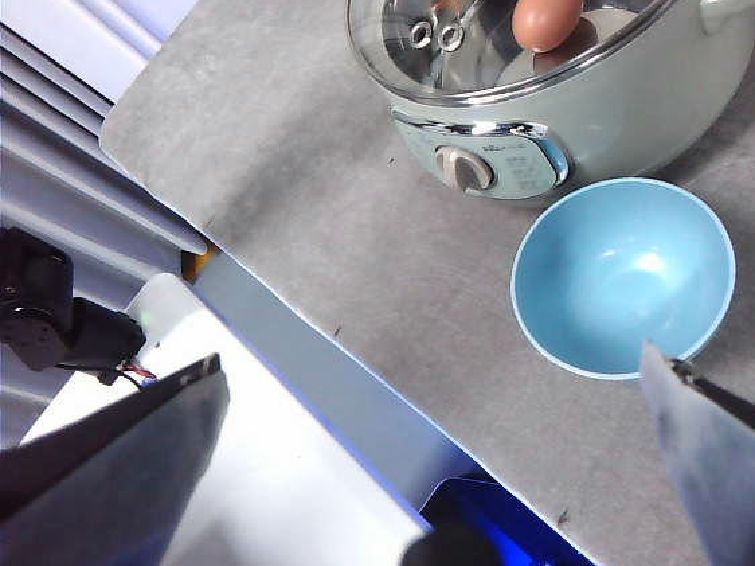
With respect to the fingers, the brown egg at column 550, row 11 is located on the right.
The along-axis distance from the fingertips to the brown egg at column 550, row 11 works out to 0.316 m.
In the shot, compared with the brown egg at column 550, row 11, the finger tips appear lower.
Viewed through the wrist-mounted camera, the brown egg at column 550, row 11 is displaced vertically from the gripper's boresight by 0.075 m up.
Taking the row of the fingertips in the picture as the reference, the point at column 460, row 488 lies below it.
